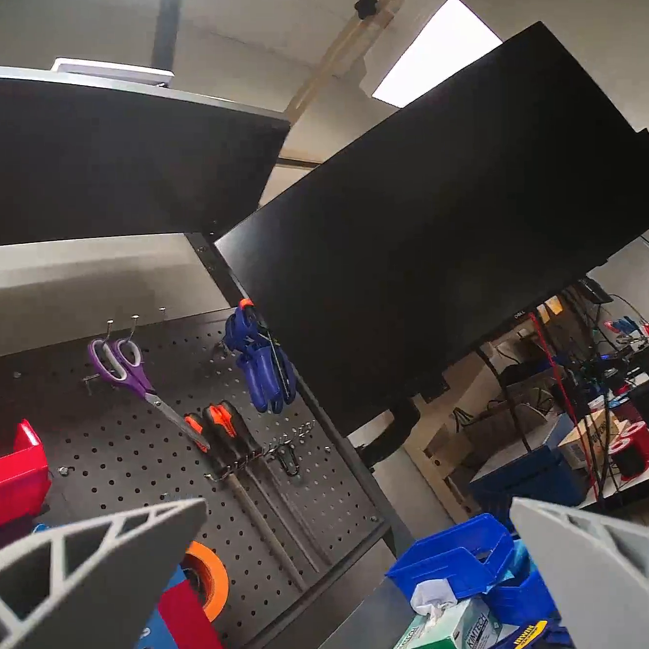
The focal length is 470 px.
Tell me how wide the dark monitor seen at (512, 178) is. 34.2 centimetres
